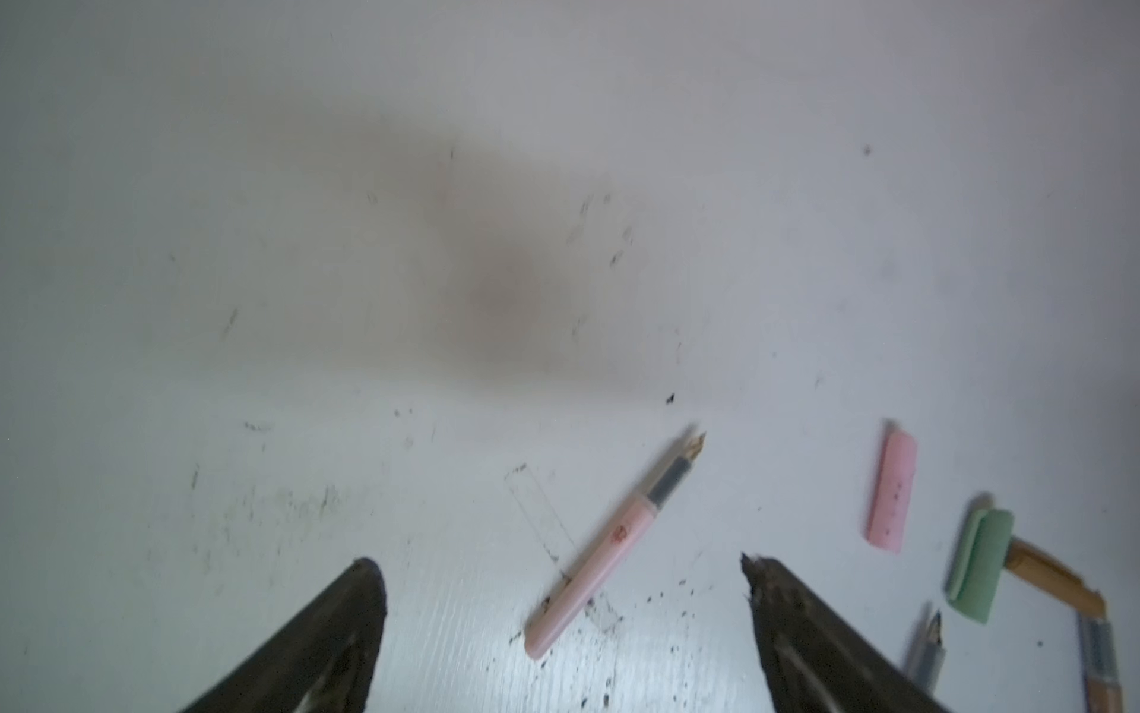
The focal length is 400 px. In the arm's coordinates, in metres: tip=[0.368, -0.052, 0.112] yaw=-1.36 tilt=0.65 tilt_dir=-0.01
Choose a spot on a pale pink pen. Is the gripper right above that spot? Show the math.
Pale pink pen: pixel (647, 503)
Spot straight below the gripper: (530, 504)
Offset right in the image ≈ 0.058 m
Offset up in the image ≈ 0.000 m
Image right, in the arm's axes = (cos(yaw), sin(yaw)) = (cos(-1.36), sin(-1.36)) = (0.209, -0.978)
Image up, in the arm's axes = (-sin(yaw), cos(yaw)) = (0.978, 0.209)
Move = offset right · image right + offset up · image up = 0.058 · (0.209, -0.978) + 0.000 · (0.978, 0.209) = (0.012, -0.057) m
Target = tip + move = (0.368, -0.052) + (0.012, -0.057) = (0.380, -0.109) m
Length of the move = √(0.012² + (-0.057)²) = 0.058 m
Lined up (within 0.02 m)? 0.058 ≥ 0.02, so no
